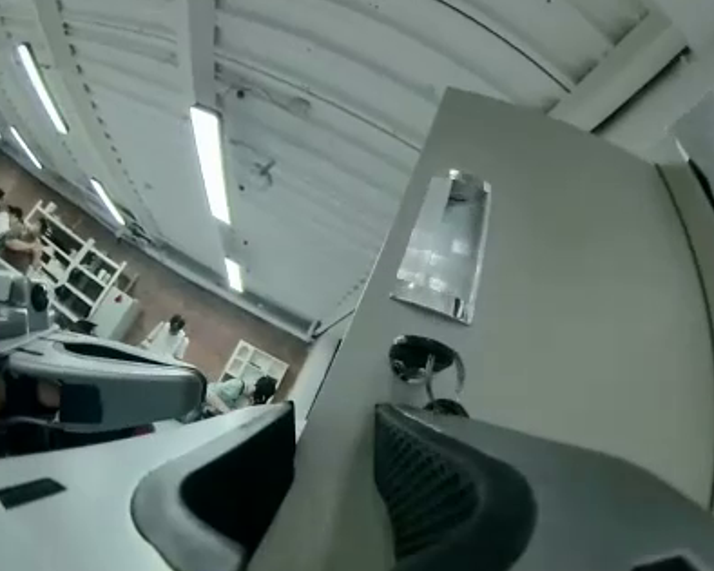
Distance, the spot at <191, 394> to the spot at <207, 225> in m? 4.14 m
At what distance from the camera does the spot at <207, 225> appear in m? 3.58 m
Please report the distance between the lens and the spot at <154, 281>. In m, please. 4.82 m
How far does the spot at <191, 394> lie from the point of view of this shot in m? 0.13 m
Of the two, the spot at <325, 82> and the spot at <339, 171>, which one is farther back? the spot at <339, 171>
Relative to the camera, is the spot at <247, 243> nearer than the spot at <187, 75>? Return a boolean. false
